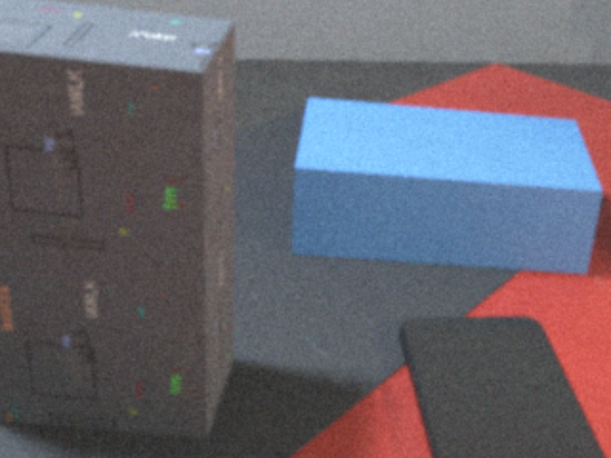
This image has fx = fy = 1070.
Which one is closer to the lens, the spot at pixel (199, 100) or the phone at (508, 434), in this image?

Should be the spot at pixel (199, 100).

Estimate how far from the lens the box at (443, 187) is.

I'd say 595 millimeters.

Report the point-to-point distance between the phone at (508, 434) and the spot at pixel (245, 336).

It's about 148 millimeters.

Tell me the distance between the camera and the spot at pixel (172, 287).

The camera is 442 millimeters from the spot at pixel (172, 287).

What distance is there between the box at (443, 187) and the spot at pixel (579, 359)?

approx 124 millimeters

Depth-wise, which is further back, the spot at pixel (197, 418) or the spot at pixel (245, 336)?

I'd go with the spot at pixel (245, 336).

